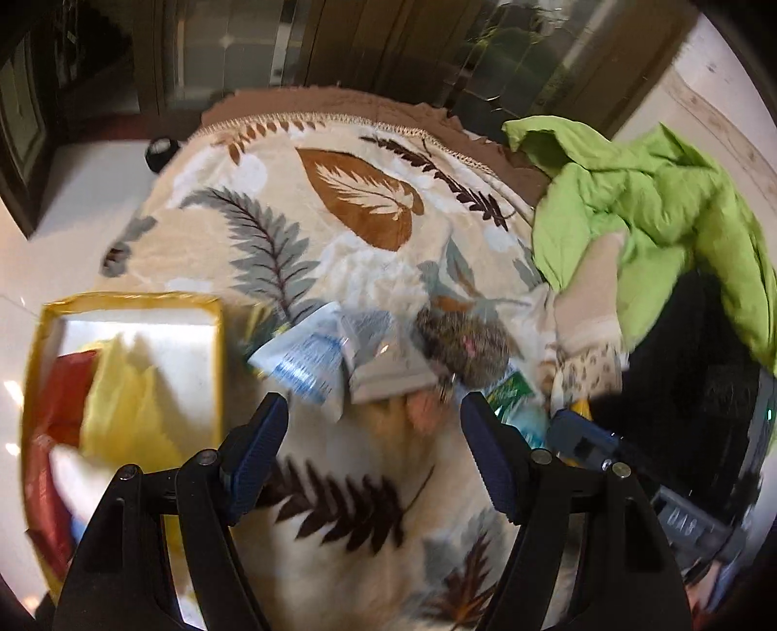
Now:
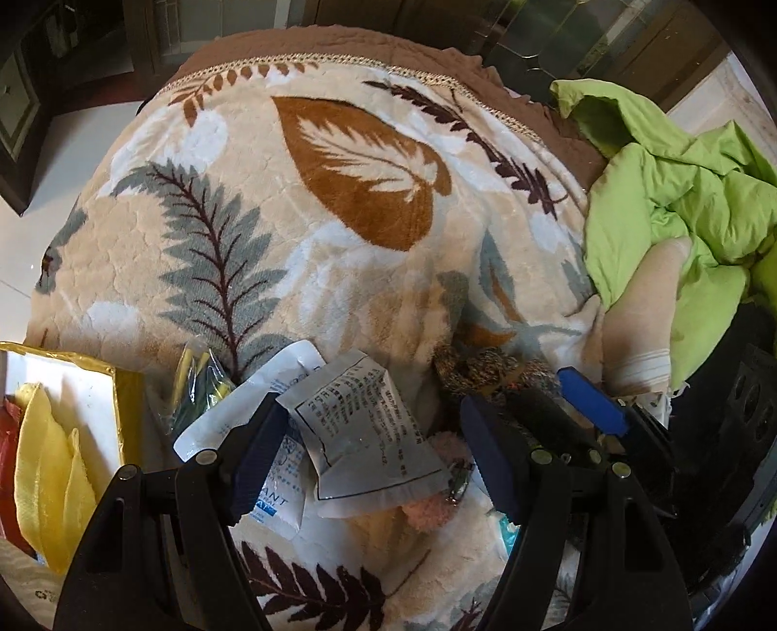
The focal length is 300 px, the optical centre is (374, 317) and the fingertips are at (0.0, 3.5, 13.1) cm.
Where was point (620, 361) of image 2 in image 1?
[572, 328]
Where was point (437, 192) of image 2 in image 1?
[414, 213]
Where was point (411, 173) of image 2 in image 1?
[396, 201]
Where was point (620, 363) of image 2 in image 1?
[572, 330]
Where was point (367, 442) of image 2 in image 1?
[382, 351]
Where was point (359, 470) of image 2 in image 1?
[377, 369]
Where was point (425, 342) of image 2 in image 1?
[412, 304]
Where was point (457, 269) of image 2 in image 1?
[430, 259]
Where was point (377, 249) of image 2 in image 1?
[377, 249]
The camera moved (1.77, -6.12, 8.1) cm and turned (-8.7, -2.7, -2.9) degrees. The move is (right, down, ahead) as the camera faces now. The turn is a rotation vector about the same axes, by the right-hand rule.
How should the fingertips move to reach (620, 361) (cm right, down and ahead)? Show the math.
Match in image 1: (572, 328)
Lens distortion: too large to triangulate
Estimated depth ≈ 21.1 cm
Right of the camera ≈ 23.4 cm
Down from the camera ≈ 4.1 cm
From the fingertips = (right, down, depth) - fingertips = (23.4, 4.1, 21.1) - (0.0, 3.5, 13.1) = (23.4, 0.6, 8.0) cm
Between the fingers? no
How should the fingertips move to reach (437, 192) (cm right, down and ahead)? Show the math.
Match in image 1: (414, 213)
Lens distortion: small
Corrected for the turn = (414, 213) rotated by (8.7, 2.7, 2.9) degrees = (439, 160)
Shift in y = 160 - 192 = -32 px
Pixels from centre = 160 - 317 = -157 px
Depth = (focal length × move down - pixels from centre × move ahead) / shift = (300 × (-6.12) - (-157) × 8.1) / (-32) = (-1836 - (-1271.7)) / (-32) = -564.3 / (-32) = 17.6 cm
Right of the camera ≈ 4.1 cm
Down from the camera ≈ -7.9 cm
From the fingertips = (right, down, depth) - fingertips = (4.1, -7.9, 17.6) - (0.0, 3.5, 13.1) = (4.1, -11.4, 4.5) cm
Between the fingers? no
